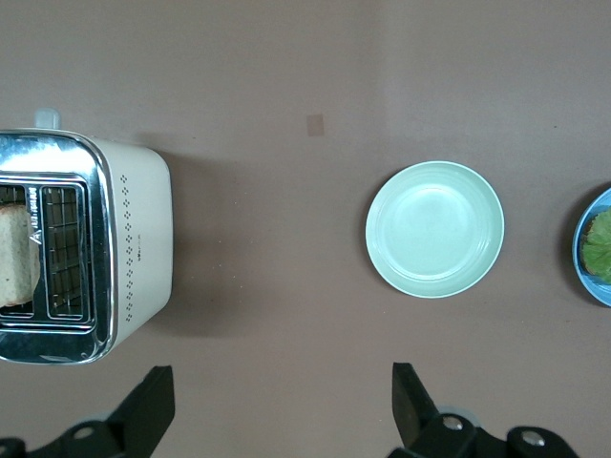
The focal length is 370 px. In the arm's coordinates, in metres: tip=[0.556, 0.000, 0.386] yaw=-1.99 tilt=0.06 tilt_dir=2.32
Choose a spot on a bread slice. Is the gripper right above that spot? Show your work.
Bread slice: at (20, 264)
Spot straight below the gripper: (308, 236)
Offset right in the image: about -0.294 m
Offset up in the image: about 0.002 m
Image right, in the arm's axes = (cos(yaw), sin(yaw)) = (cos(-1.99), sin(-1.99)) = (-0.407, -0.913)
Image up, in the arm's axes = (-sin(yaw), cos(yaw)) = (0.913, -0.407)
Move = offset right * image right + offset up * image up = -0.294 * (-0.407, -0.913) + 0.002 * (0.913, -0.407) = (0.121, 0.268) m
New position = tip + move = (0.556, 0.000) + (0.121, 0.268) = (0.677, 0.268) m
Length of the move = sqrt(0.121^2 + 0.268^2) = 0.294 m
Lined up (within 0.02 m)? 0.294 >= 0.02, so no
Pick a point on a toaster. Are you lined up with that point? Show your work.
Toaster: at (96, 196)
Spot straight below the gripper: (308, 236)
Offset right in the image: about -0.205 m
Offset up in the image: about 0.073 m
Image right, in the arm's axes = (cos(yaw), sin(yaw)) = (cos(-1.99), sin(-1.99)) = (-0.407, -0.913)
Image up, in the arm's axes = (-sin(yaw), cos(yaw)) = (0.913, -0.407)
Move = offset right * image right + offset up * image up = -0.205 * (-0.407, -0.913) + 0.073 * (0.913, -0.407) = (0.150, 0.157) m
New position = tip + move = (0.556, 0.000) + (0.150, 0.157) = (0.706, 0.157) m
Length of the move = sqrt(0.150^2 + 0.157^2) = 0.217 m
Lined up (within 0.02 m)? 0.217 >= 0.02, so no
